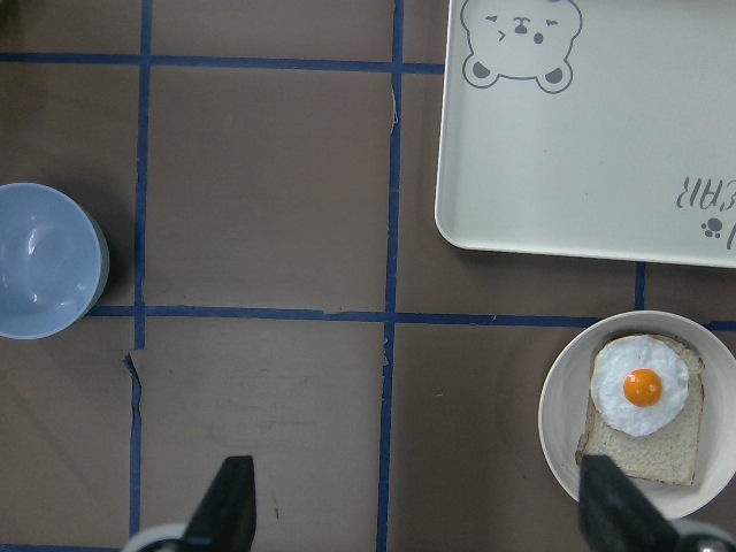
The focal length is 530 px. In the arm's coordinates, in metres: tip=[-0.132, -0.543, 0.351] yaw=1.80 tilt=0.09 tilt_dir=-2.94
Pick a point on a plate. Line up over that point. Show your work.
Plate: pixel (564, 401)
Where the gripper would land: (383, 331)
Error right in the picture: about 0.171 m
Error up in the picture: about -0.068 m
Picture right, in the arm's axes = (cos(yaw), sin(yaw)) = (cos(1.80), sin(1.80)) = (-0.227, 0.974)
Picture up, in the arm's axes = (-sin(yaw), cos(yaw)) = (-0.974, -0.227)
Move = error right * picture right + error up * picture up = 0.171 * (-0.227, 0.974) + (-0.068) * (-0.974, -0.227) = (0.027, 0.182) m
New position = tip + move = (-0.132, -0.543) + (0.027, 0.182) = (-0.105, -0.361) m
Length of the move = sqrt(0.027^2 + 0.182^2) = 0.184 m
Lined up already (within 0.02 m)? 0.184 >= 0.02, so no
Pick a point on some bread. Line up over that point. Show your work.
Bread: pixel (660, 457)
Where the gripper would land: (383, 331)
Error right in the picture: about 0.259 m
Error up in the picture: about -0.118 m
Picture right, in the arm's axes = (cos(yaw), sin(yaw)) = (cos(1.80), sin(1.80)) = (-0.227, 0.974)
Picture up, in the arm's axes = (-sin(yaw), cos(yaw)) = (-0.974, -0.227)
Move = error right * picture right + error up * picture up = 0.259 * (-0.227, 0.974) + (-0.118) * (-0.974, -0.227) = (0.056, 0.279) m
New position = tip + move = (-0.132, -0.543) + (0.056, 0.279) = (-0.076, -0.264) m
Length of the move = sqrt(0.056^2 + 0.279^2) = 0.285 m
Lined up already (within 0.02 m)? 0.285 >= 0.02, so no
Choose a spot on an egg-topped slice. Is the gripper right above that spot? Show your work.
Egg-topped slice: pixel (639, 378)
Where the gripper would land: (383, 331)
Error right in the picture: about 0.232 m
Error up in the picture: about -0.041 m
Picture right, in the arm's axes = (cos(yaw), sin(yaw)) = (cos(1.80), sin(1.80)) = (-0.227, 0.974)
Picture up, in the arm's axes = (-sin(yaw), cos(yaw)) = (-0.974, -0.227)
Move = error right * picture right + error up * picture up = 0.232 * (-0.227, 0.974) + (-0.041) * (-0.974, -0.227) = (-0.013, 0.235) m
New position = tip + move = (-0.132, -0.543) + (-0.013, 0.235) = (-0.145, -0.308) m
Length of the move = sqrt((-0.013)^2 + 0.235^2) = 0.235 m
Lined up (within 0.02 m)? 0.235 >= 0.02, so no
